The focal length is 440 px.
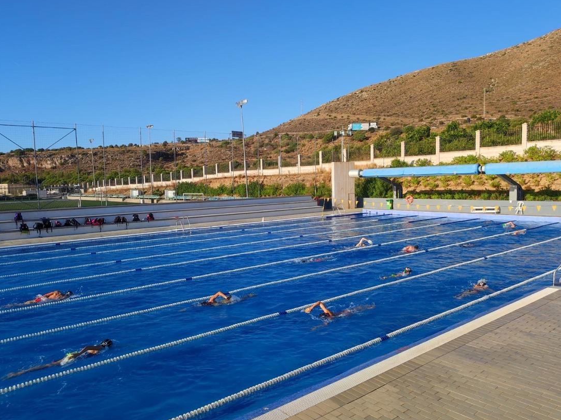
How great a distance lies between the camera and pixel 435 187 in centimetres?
2892

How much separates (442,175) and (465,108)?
39751 millimetres

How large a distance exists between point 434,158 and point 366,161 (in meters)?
5.42

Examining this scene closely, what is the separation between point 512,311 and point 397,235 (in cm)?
1081

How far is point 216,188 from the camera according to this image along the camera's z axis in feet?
120

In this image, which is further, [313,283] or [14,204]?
[14,204]

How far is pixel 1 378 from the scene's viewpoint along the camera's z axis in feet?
18.4

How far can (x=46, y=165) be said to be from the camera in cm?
5030

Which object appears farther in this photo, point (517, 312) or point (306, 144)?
point (306, 144)

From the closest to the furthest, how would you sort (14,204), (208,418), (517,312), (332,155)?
(208,418), (517,312), (14,204), (332,155)

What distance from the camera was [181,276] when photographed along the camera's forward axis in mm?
11258

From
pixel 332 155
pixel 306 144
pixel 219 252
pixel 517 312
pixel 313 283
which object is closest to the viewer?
pixel 517 312

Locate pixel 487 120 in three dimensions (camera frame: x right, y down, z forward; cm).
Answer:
(2306, -997, 4873)

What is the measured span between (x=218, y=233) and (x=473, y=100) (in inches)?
2144

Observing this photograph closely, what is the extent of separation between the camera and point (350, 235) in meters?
17.2

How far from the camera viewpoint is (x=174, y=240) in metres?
17.1

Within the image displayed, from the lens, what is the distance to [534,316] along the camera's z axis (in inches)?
251

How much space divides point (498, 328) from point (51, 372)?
6050 millimetres

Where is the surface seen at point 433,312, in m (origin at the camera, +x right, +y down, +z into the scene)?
(2.78, 1.87, 7.88)

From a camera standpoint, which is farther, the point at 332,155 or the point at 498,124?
the point at 498,124

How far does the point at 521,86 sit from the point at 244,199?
5146 cm

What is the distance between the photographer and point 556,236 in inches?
623

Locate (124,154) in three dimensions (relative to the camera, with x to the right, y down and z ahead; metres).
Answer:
(-22.53, -7.98, 63.00)
